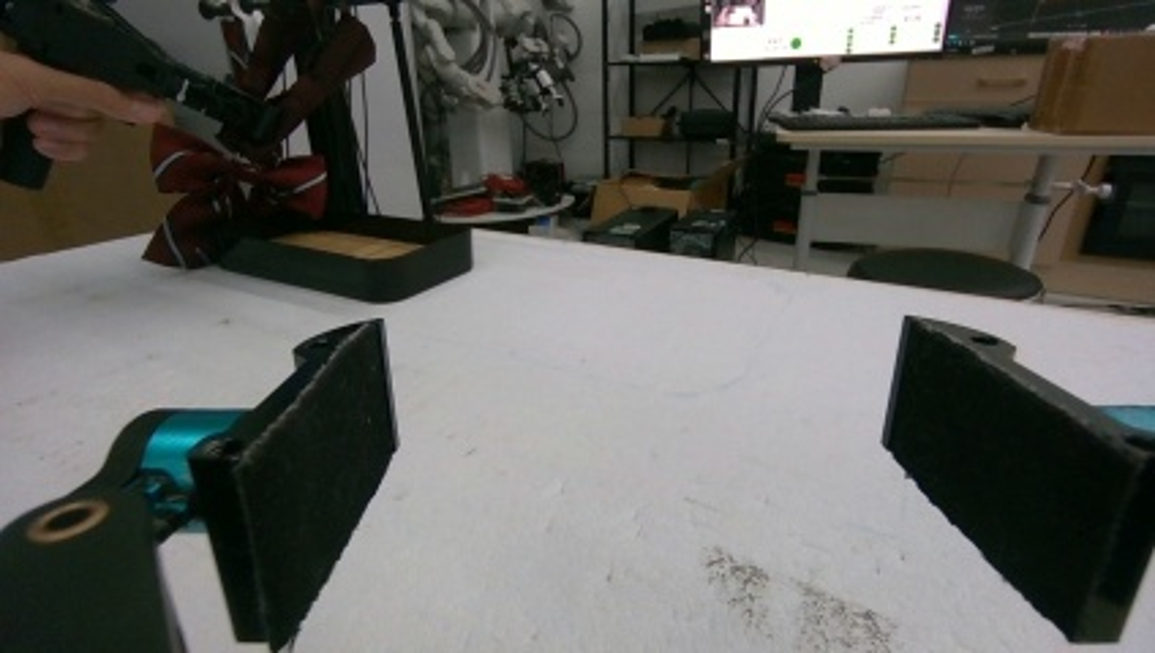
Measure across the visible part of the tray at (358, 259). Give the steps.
Physical size ≈ 19.2 cm
Opposite edges: (224, 258), (472, 258)
Apparent size = 472 - 224 = 248 px
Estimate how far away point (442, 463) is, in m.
0.222
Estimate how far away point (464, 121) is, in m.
2.558
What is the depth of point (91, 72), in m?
0.315
